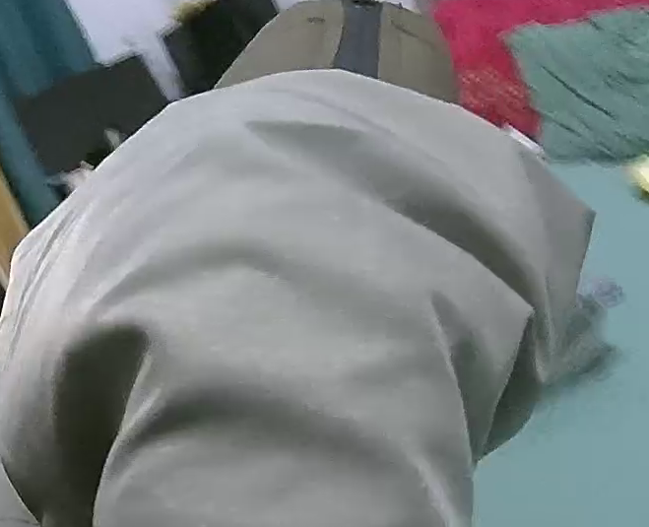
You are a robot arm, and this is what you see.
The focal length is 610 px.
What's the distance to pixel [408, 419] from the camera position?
approx. 7.6 cm

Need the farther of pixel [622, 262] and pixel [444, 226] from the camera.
pixel [622, 262]

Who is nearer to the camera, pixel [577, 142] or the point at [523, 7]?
pixel [577, 142]

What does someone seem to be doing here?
possibly handling or folding grey fabric

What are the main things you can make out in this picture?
grey fabric, teal surface, red and green cloths, dark panels, teal curtain

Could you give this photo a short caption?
Rumpled grey cloth up close in a room

